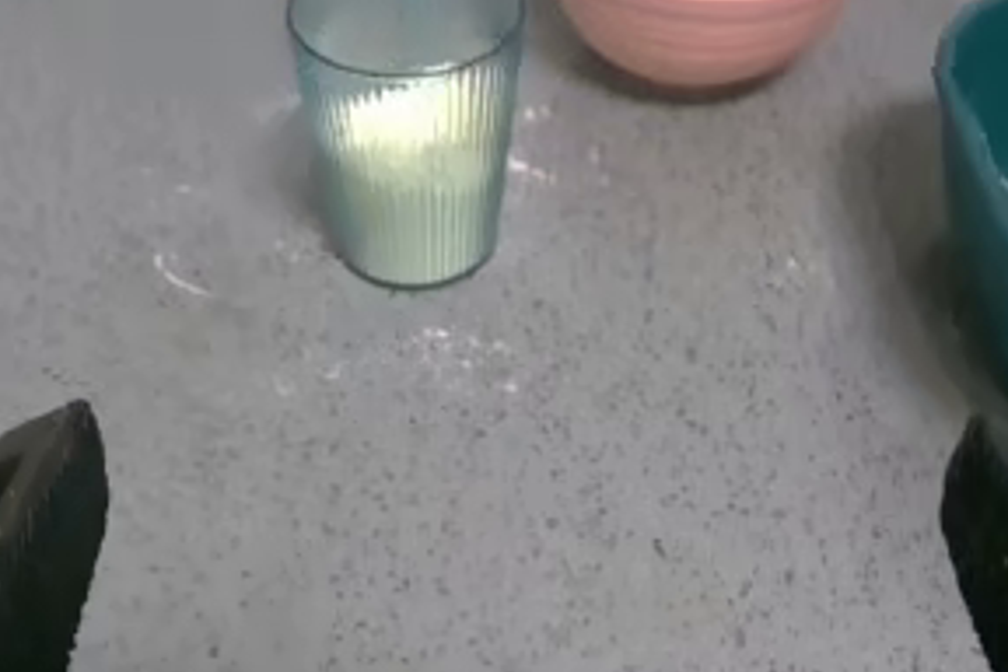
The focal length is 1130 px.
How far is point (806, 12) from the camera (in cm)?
47.1
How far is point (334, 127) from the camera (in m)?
0.407
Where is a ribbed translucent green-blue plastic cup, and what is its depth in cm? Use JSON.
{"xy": [400, 8], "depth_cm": 41.2}
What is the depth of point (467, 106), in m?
0.396
